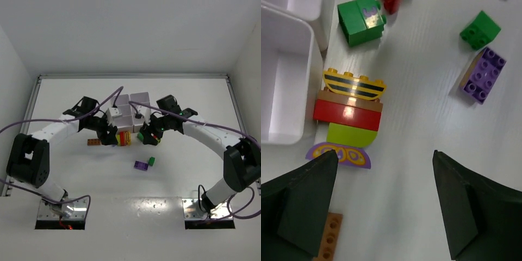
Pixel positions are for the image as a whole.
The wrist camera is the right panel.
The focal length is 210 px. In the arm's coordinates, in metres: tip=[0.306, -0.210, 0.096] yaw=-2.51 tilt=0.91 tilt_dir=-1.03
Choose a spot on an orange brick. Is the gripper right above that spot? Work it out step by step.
Orange brick: pixel (330, 239)
Where the gripper would land: (377, 149)
Error right in the image ≈ -0.051 m
Error up in the image ≈ -0.095 m
Image right, in the arm's axes = (cos(yaw), sin(yaw)) = (cos(-2.51), sin(-2.51)) = (-0.807, -0.590)
Image up, in the arm's axes = (-sin(yaw), cos(yaw)) = (0.590, -0.807)
Move = error right · image right + error up · image up = -0.051 · (-0.807, -0.590) + (-0.095) · (0.590, -0.807) = (-0.015, 0.107) m
Target = tip + move = (0.306, -0.210) + (-0.015, 0.107) = (0.291, -0.103) m
Distance to move = √((-0.015)² + 0.107²) = 0.108 m
Lined up (within 0.02 m)? 0.108 ≥ 0.02, so no
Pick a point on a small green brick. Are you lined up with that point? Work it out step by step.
Small green brick: pixel (480, 30)
Where the gripper would land: (377, 149)
Error right in the image ≈ 0.114 m
Error up in the image ≈ 0.132 m
Image right, in the arm's axes = (cos(yaw), sin(yaw)) = (cos(-2.51), sin(-2.51)) = (-0.807, -0.590)
Image up, in the arm's axes = (-sin(yaw), cos(yaw)) = (0.590, -0.807)
Move = error right · image right + error up · image up = 0.114 · (-0.807, -0.590) + 0.132 · (0.590, -0.807) = (-0.014, -0.174) m
Target = tip + move = (0.306, -0.210) + (-0.014, -0.174) = (0.292, -0.384) m
Distance to move = √((-0.014)² + (-0.174)²) = 0.175 m
Lined up (within 0.02 m)? 0.175 ≥ 0.02, so no
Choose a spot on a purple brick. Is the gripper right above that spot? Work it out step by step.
Purple brick: pixel (483, 74)
Where the gripper would land: (377, 149)
Error right in the image ≈ 0.124 m
Error up in the image ≈ 0.086 m
Image right, in the arm's axes = (cos(yaw), sin(yaw)) = (cos(-2.51), sin(-2.51)) = (-0.807, -0.590)
Image up, in the arm's axes = (-sin(yaw), cos(yaw)) = (0.590, -0.807)
Move = error right · image right + error up · image up = 0.124 · (-0.807, -0.590) + 0.086 · (0.590, -0.807) = (-0.049, -0.143) m
Target = tip + move = (0.306, -0.210) + (-0.049, -0.143) = (0.257, -0.353) m
Distance to move = √((-0.049)² + (-0.143)²) = 0.151 m
Lined up (within 0.02 m)? 0.151 ≥ 0.02, so no
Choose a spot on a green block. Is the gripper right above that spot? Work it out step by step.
Green block: pixel (361, 21)
Where the gripper would land: (377, 149)
Error right in the image ≈ -0.017 m
Error up in the image ≈ 0.129 m
Image right, in the arm's axes = (cos(yaw), sin(yaw)) = (cos(-2.51), sin(-2.51)) = (-0.807, -0.590)
Image up, in the arm's axes = (-sin(yaw), cos(yaw)) = (0.590, -0.807)
Move = error right · image right + error up · image up = -0.017 · (-0.807, -0.590) + 0.129 · (0.590, -0.807) = (0.090, -0.094) m
Target = tip + move = (0.306, -0.210) + (0.090, -0.094) = (0.396, -0.304) m
Distance to move = √(0.090² + (-0.094)²) = 0.130 m
Lined up (within 0.02 m)? 0.130 ≥ 0.02, so no
